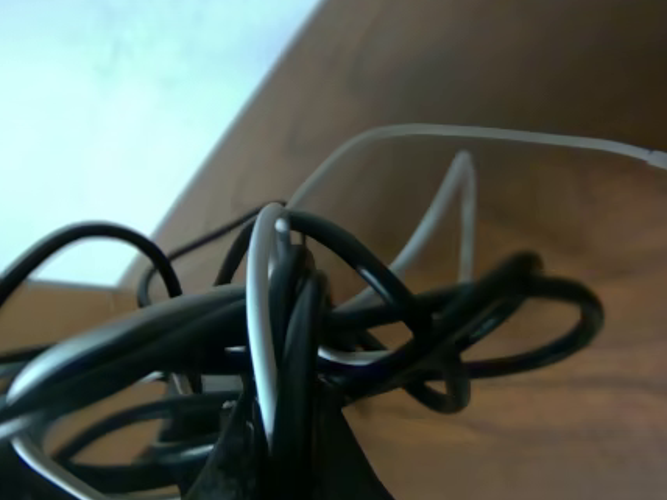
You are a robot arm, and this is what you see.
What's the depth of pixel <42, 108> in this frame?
It's 49.3 cm away.
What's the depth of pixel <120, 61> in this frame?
It's 45.1 cm away.
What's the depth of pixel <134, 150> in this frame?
It's 58.0 cm away.
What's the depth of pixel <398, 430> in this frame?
It's 28.7 cm away.
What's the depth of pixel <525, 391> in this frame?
It's 22.8 cm away.
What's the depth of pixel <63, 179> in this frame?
It's 61.7 cm away.
